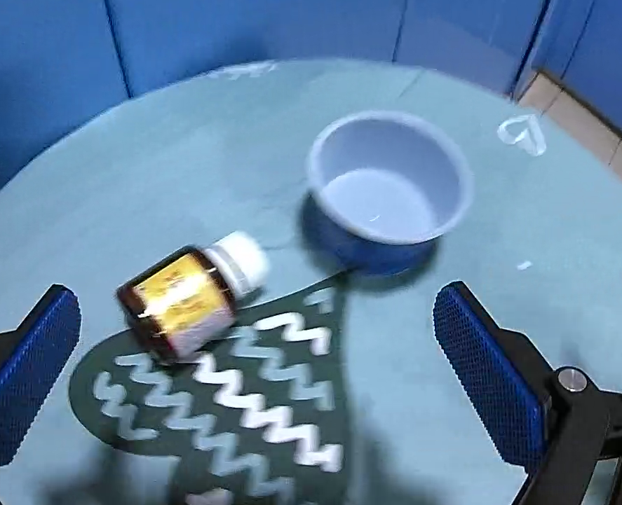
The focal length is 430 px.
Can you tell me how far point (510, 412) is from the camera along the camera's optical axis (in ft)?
0.26

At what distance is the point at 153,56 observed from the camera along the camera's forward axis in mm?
295

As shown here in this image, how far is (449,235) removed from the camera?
0.853 ft

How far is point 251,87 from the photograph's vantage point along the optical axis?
1.041ft

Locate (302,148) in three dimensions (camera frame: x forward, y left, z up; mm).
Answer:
(286, 5, 70)

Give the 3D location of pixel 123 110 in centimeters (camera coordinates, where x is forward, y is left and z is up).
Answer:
(29.4, 14.3, 10.6)

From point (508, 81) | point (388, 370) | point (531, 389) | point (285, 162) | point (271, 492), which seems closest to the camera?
point (531, 389)

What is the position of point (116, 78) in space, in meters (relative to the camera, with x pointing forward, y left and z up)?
(0.284, 0.146, 0.129)

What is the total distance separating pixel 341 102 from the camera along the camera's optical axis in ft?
1.03

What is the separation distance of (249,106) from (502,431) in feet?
0.92

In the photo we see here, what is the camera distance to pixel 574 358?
222mm

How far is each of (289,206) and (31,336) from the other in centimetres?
19.3

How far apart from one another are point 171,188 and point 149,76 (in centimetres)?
11.6

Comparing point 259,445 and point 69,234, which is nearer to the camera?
point 259,445

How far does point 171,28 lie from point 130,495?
31.4cm

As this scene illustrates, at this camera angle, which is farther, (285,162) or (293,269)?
(285,162)

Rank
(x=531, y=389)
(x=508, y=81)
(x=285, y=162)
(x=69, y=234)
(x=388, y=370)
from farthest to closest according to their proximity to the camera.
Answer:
(x=508, y=81), (x=285, y=162), (x=69, y=234), (x=388, y=370), (x=531, y=389)

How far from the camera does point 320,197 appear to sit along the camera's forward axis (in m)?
0.20

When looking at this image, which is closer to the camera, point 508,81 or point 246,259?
point 246,259

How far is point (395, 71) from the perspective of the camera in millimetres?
342

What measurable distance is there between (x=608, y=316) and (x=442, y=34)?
0.54m

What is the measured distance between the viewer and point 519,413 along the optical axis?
7.4 cm

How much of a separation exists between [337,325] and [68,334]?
0.487 ft
